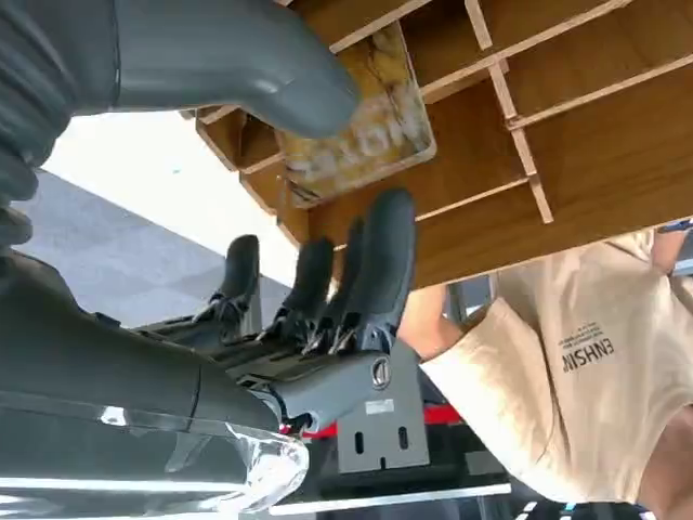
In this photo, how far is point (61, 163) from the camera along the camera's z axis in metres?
0.292

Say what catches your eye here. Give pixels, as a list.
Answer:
- yellow patterned card (364,121)

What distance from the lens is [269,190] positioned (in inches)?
7.49

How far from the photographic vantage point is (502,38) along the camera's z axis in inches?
5.48

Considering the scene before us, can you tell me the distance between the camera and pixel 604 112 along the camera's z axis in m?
0.204

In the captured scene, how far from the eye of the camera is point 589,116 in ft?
0.677

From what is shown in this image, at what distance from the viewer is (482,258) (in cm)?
21.2

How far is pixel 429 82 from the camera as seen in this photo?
0.150 m

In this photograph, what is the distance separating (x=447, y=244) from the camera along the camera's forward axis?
222 mm
